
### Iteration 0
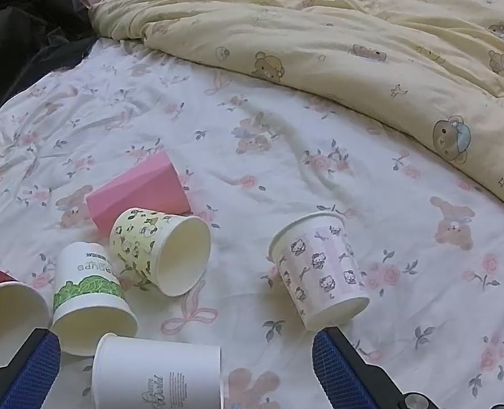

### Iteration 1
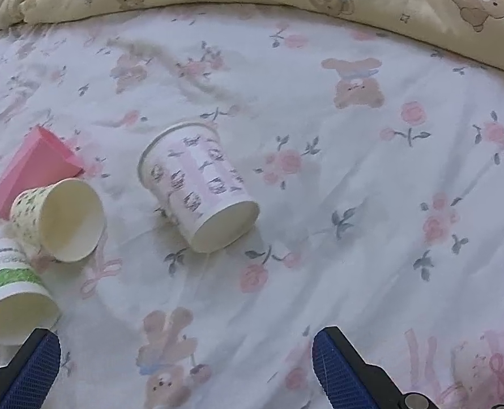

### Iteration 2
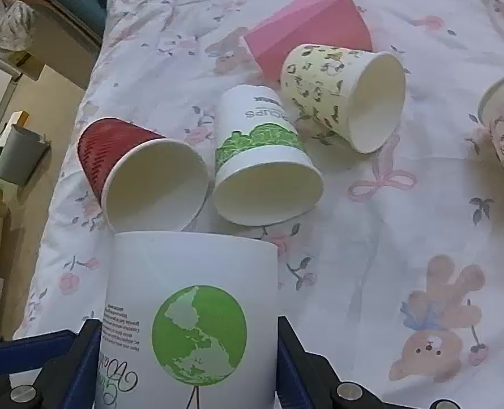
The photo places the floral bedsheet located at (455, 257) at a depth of 18.7 centimetres.
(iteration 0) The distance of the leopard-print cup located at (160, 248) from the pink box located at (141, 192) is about 8.7 centimetres.
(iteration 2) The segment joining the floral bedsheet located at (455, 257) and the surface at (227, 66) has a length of 27.0 centimetres.
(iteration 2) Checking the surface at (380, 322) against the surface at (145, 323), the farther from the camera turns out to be the surface at (380, 322).
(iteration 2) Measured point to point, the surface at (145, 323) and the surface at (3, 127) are 260.2 centimetres apart.
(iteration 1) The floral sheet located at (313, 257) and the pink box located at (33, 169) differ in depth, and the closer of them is the floral sheet.
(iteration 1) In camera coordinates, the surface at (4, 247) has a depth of 25.3 centimetres.
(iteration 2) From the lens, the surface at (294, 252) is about 23.8 centimetres away.
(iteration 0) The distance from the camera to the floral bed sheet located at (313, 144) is 40.8 centimetres.
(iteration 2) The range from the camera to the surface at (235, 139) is 21.2 centimetres.
